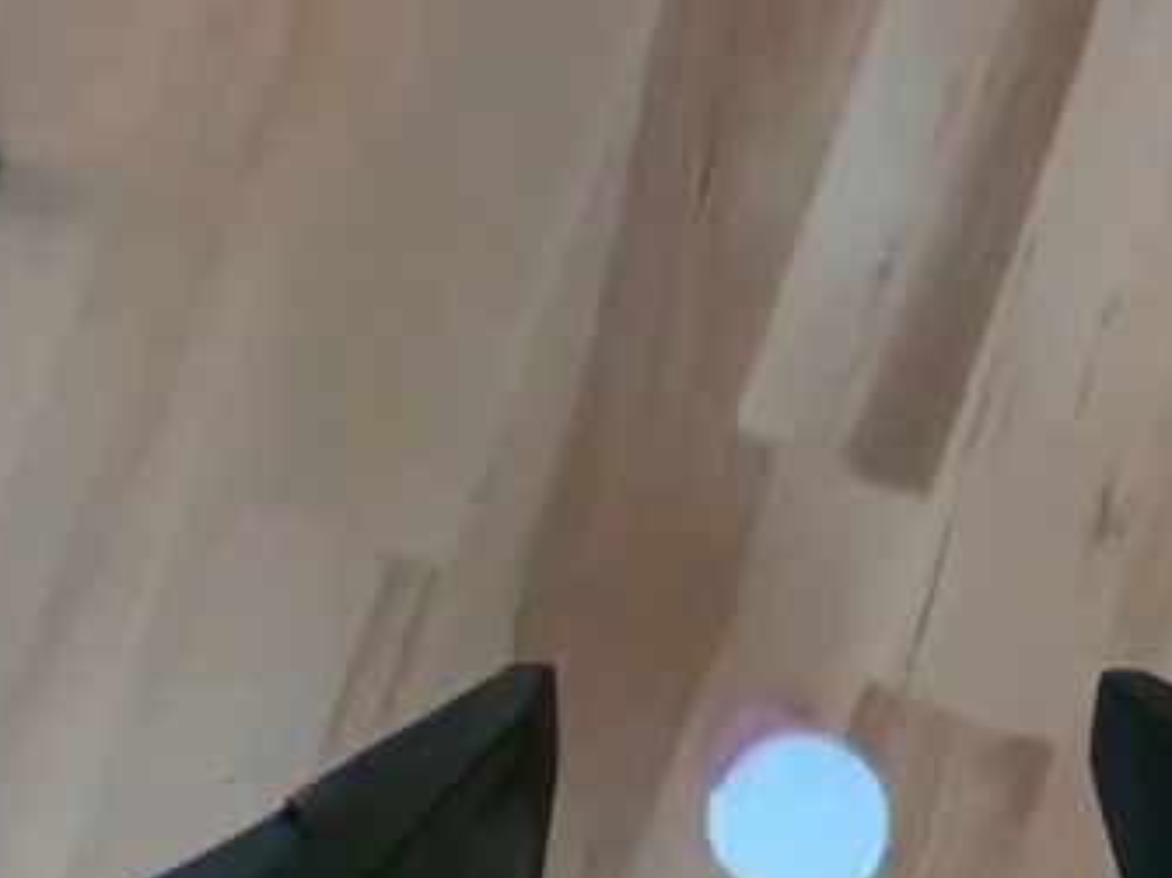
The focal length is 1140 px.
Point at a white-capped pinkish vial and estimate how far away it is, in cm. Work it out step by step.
Location: (795, 816)
Edge pixels: (711, 777), (883, 863)
Span in the image = √((883 - 711)² + (863 - 777)²) = 192 px
Physical span ≈ 3.0 cm
Distance = focal length × physical span / span in the image = 1140 × 3.0 / 192 = 17.8 cm
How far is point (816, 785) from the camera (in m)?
0.17
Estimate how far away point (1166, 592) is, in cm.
24.6
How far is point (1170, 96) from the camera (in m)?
0.25
